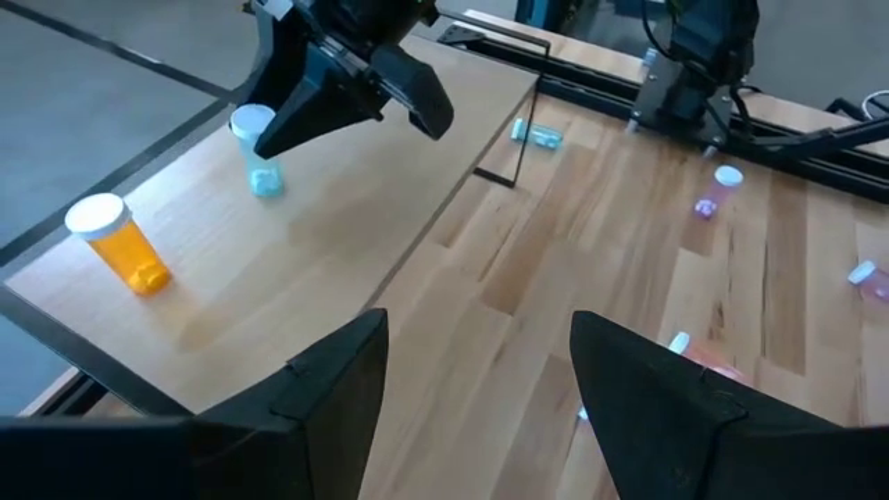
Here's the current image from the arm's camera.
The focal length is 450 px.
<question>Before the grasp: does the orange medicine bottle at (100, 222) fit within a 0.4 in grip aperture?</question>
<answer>no</answer>
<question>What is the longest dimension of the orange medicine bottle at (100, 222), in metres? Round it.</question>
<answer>0.06 m</answer>
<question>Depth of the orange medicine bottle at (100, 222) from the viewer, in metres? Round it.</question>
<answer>0.23 m</answer>
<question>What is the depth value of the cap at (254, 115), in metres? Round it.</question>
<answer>0.28 m</answer>
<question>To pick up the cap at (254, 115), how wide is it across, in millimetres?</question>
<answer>24 mm</answer>
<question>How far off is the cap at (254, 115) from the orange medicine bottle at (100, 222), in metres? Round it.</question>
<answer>0.10 m</answer>
